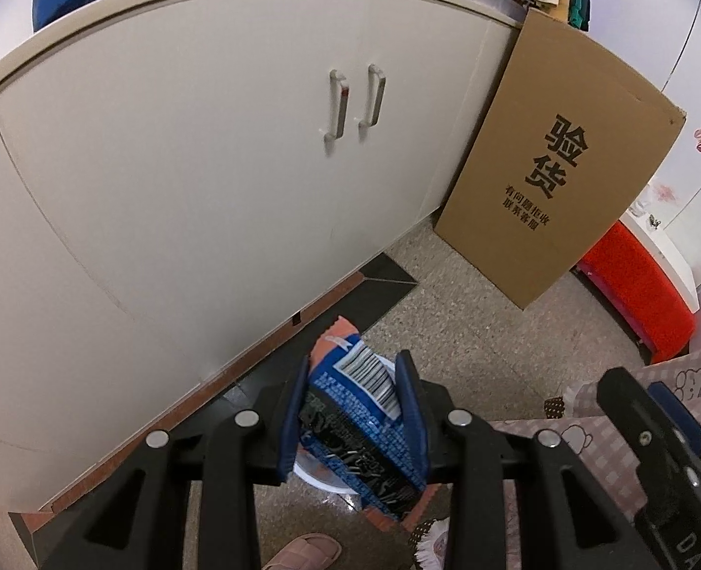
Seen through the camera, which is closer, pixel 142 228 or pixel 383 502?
pixel 383 502

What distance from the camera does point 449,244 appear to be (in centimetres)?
101.8

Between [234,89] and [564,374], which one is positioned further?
[564,374]

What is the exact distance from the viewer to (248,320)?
583 millimetres

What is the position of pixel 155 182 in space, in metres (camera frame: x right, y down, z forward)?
(-0.189, -0.099, 0.237)

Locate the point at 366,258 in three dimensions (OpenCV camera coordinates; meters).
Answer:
(0.042, -0.073, 0.823)

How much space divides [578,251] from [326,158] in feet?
2.338

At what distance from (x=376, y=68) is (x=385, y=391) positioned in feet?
1.284

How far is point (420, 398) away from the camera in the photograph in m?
0.087

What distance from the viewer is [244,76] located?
8.80 inches

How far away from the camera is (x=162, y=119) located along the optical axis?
197 millimetres

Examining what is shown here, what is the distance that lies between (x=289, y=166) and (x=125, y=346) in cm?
34.6

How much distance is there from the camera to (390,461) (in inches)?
3.45

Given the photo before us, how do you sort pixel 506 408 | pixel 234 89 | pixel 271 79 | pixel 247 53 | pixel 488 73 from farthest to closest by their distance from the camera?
1. pixel 506 408
2. pixel 488 73
3. pixel 271 79
4. pixel 234 89
5. pixel 247 53

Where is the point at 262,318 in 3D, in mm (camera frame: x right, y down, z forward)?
(-184, 70, 619)

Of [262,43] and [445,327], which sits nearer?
[262,43]

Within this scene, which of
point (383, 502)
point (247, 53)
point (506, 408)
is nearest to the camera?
point (383, 502)

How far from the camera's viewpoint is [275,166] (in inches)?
13.74

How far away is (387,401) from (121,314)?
367 millimetres

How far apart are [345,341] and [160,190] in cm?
25.5

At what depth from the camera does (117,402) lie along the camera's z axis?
15.66 inches

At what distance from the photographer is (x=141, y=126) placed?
185mm

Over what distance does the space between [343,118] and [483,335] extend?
74.8 cm
